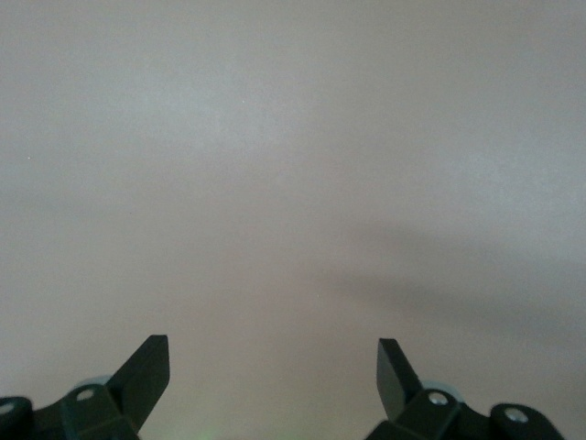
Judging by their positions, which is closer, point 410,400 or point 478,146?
point 410,400

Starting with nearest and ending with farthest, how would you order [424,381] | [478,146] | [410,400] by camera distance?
[410,400], [478,146], [424,381]

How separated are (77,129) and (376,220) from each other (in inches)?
21.14

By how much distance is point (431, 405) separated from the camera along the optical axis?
0.336ft

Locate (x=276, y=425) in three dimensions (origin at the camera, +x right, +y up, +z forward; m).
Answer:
(-0.037, -0.380, 0.664)

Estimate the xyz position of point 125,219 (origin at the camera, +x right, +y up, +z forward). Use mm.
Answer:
(-300, 8, 624)

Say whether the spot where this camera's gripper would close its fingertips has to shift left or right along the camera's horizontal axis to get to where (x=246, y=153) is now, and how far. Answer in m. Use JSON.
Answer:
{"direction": "left", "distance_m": 0.072}

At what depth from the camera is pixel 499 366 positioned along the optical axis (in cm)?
62.6

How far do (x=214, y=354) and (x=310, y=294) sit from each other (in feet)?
0.693

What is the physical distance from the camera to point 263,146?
595 mm

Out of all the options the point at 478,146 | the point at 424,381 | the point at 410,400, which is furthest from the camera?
the point at 424,381

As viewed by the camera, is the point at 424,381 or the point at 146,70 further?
the point at 424,381

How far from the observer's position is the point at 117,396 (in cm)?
11.5

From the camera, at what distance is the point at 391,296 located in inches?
24.39

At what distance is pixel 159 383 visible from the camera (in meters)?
0.142

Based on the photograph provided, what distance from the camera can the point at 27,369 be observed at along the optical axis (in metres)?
0.674

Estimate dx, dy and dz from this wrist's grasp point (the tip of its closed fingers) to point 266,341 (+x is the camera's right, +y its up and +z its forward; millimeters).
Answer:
(-42, -150, 478)

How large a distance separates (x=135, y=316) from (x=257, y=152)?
0.374 metres

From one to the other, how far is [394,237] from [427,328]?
174 millimetres

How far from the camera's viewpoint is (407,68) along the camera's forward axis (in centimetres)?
56.7

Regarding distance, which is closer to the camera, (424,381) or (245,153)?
(245,153)

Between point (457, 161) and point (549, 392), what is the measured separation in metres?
0.446

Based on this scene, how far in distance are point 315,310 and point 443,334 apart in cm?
23.0

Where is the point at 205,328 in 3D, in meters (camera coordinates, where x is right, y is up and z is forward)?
(-0.164, -0.190, 0.645)

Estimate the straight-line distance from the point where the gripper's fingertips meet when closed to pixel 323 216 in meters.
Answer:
0.452

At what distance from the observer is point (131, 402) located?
11.9 centimetres

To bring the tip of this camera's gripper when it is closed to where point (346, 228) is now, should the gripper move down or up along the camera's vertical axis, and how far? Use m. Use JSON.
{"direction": "up", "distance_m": 0.054}
